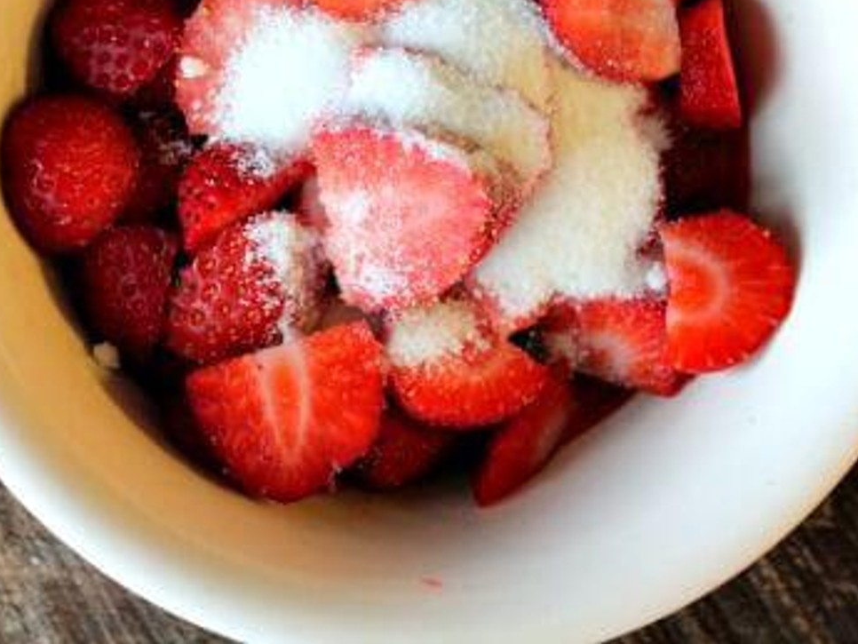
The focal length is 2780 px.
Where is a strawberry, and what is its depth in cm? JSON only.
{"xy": [293, 410], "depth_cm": 42.5}
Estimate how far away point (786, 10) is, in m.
0.431
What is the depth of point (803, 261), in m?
0.427
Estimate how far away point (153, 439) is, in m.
0.432
